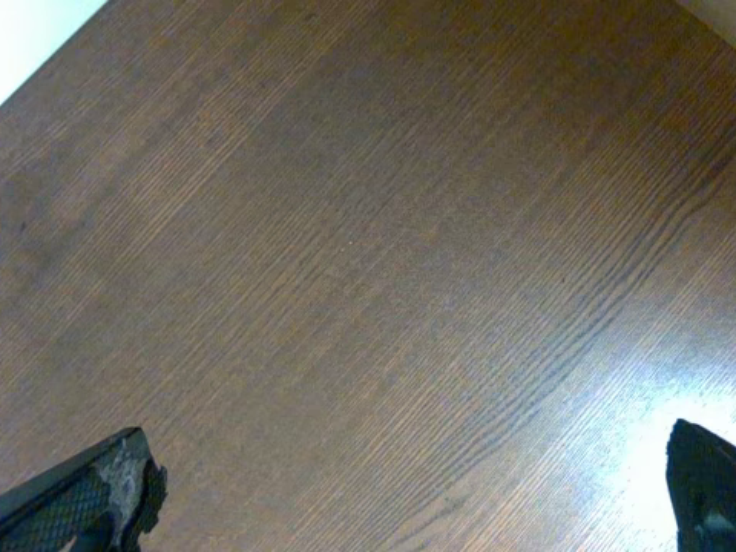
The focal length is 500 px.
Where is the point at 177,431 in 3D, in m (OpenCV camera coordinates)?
(-0.125, 0.102, 0.332)

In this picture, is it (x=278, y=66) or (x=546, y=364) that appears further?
(x=278, y=66)

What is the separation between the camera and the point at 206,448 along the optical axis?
330mm

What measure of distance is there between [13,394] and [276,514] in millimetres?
193

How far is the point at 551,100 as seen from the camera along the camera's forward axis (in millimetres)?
351

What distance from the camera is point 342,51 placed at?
36.0cm

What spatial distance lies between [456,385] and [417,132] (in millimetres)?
178

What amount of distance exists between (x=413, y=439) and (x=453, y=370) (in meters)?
0.052

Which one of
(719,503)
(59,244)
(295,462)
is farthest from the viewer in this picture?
(59,244)

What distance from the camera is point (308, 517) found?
0.323m

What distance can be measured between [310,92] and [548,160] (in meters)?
0.176

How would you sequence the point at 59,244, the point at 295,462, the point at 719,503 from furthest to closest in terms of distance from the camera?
the point at 59,244 → the point at 295,462 → the point at 719,503

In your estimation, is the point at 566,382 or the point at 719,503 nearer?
the point at 719,503

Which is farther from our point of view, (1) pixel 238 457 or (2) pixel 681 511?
(1) pixel 238 457

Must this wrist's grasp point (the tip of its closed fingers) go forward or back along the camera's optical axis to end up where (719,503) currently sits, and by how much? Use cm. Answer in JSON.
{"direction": "back", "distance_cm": 2.4}

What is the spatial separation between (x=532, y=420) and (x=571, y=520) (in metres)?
0.068

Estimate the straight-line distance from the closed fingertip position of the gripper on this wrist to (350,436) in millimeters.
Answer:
244

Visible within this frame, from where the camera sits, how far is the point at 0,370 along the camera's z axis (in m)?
0.341

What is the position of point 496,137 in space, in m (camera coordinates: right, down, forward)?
(0.091, -0.099, 0.349)

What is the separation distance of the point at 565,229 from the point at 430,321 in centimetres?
11.4

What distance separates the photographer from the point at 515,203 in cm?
34.3

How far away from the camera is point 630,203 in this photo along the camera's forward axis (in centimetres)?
34.1

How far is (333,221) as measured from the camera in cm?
34.5

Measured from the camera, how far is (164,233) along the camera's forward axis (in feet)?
1.142

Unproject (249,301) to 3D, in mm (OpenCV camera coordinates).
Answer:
(-80, 17, 341)

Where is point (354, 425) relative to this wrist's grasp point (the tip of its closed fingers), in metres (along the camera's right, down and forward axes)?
(-0.012, 0.064, 0.234)

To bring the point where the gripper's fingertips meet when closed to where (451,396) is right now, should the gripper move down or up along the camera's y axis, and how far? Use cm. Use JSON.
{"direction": "down", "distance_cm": 4.6}
